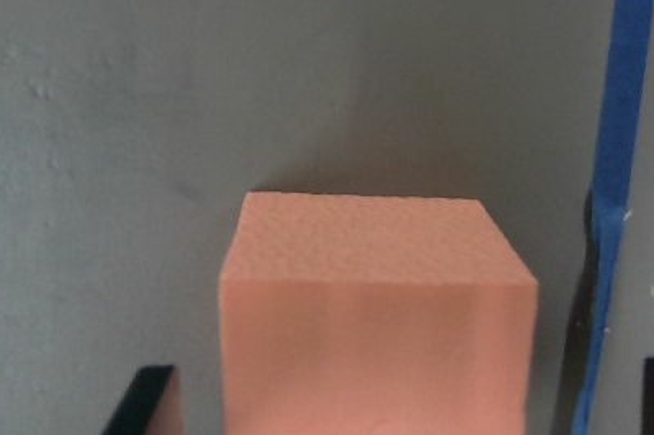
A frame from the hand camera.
what in-plane offset gets the end effector aligned with the orange block in the wrist cam view
Use m. Answer: Move 0.007 metres to the left and 0.023 metres up.
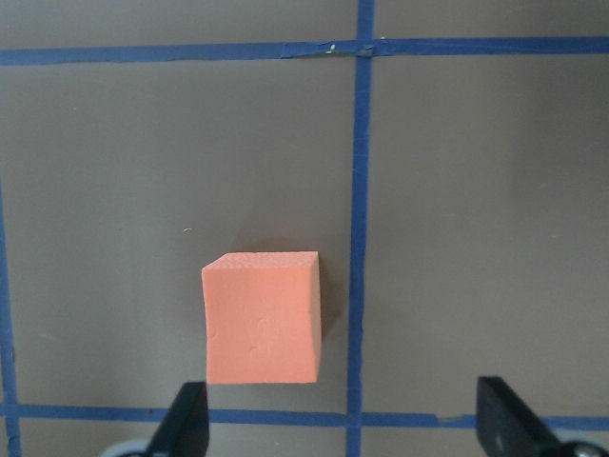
what in-plane offset gets the end effector aligned with the orange block in the wrist cam view
Use m. Answer: Move 0.036 metres to the left and 0.017 metres up.
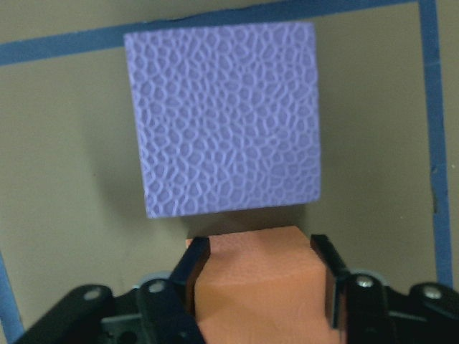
what in-plane offset gets the end effector aligned with the purple block @ <225, 96> in the wrist cam view
Use m. Answer: Move 0.014 metres to the left and 0.072 metres up.
